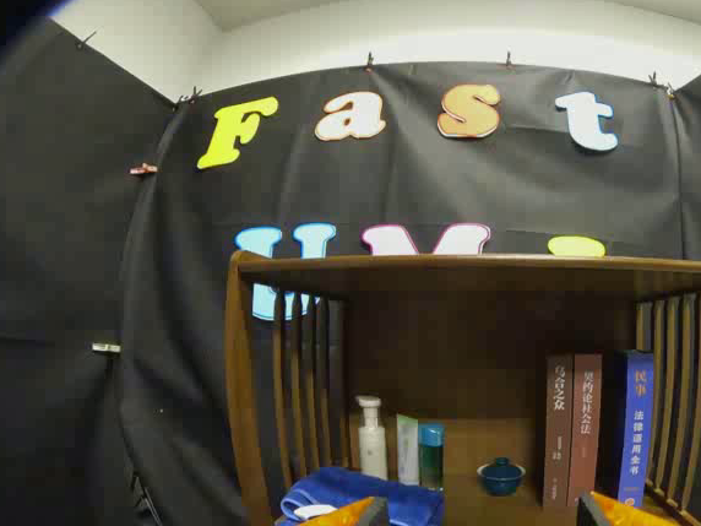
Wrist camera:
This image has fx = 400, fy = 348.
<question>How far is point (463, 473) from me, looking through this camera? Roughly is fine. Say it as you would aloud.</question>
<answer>Fifty-nine centimetres</answer>
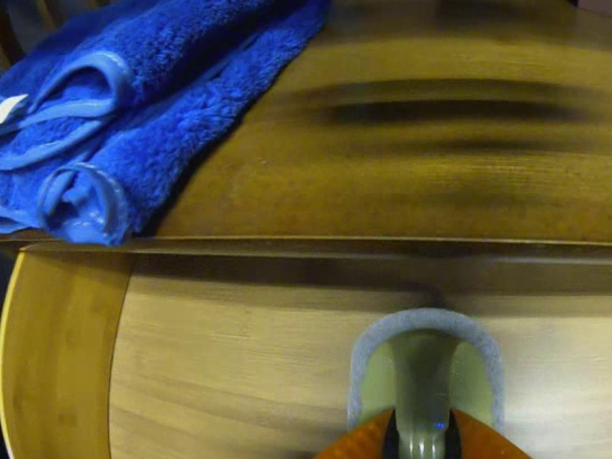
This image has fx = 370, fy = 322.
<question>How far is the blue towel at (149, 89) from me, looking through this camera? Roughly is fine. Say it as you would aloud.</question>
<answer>Ten centimetres</answer>
